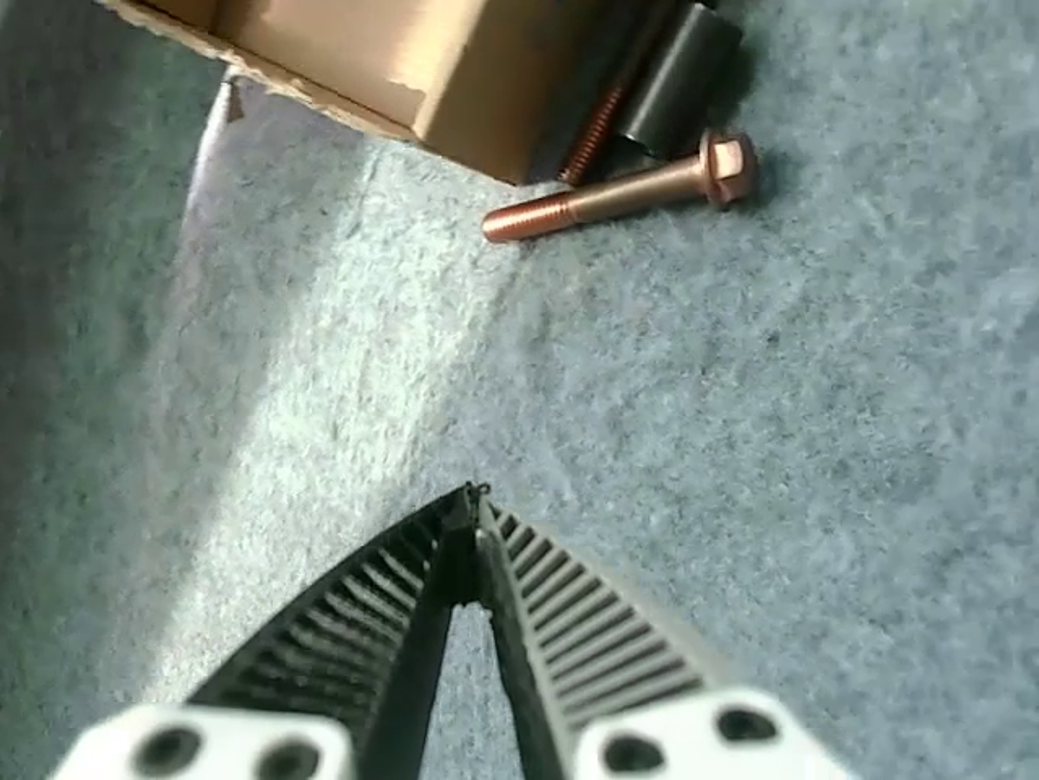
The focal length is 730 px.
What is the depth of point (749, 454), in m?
0.184
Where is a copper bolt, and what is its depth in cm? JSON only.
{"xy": [719, 174], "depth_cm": 17.2}
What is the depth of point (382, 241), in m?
0.236
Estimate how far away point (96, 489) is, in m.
0.310
